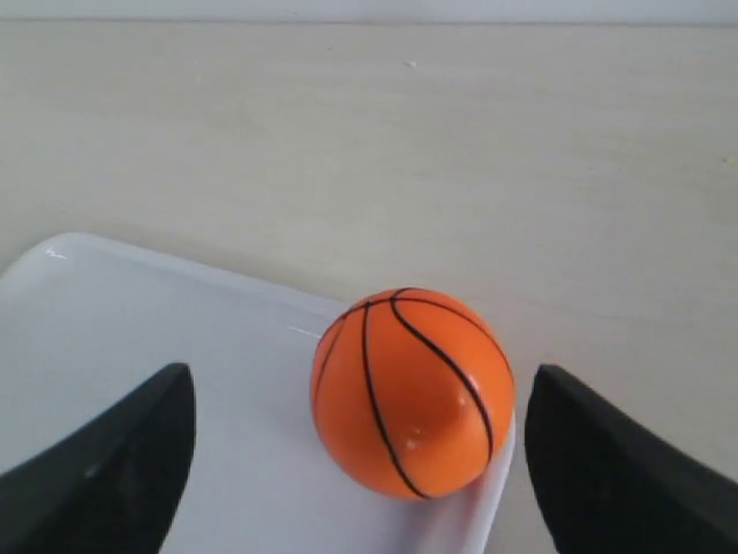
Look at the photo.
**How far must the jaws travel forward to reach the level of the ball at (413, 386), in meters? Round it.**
About 0.01 m, forward only.

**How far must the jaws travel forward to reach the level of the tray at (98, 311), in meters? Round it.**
About 0.14 m, forward only.

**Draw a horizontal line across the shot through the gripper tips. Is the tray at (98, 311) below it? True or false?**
False.

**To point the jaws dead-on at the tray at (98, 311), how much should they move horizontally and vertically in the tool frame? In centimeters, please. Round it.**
Move 12 cm to the left and 5 cm down.

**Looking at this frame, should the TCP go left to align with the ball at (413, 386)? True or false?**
false

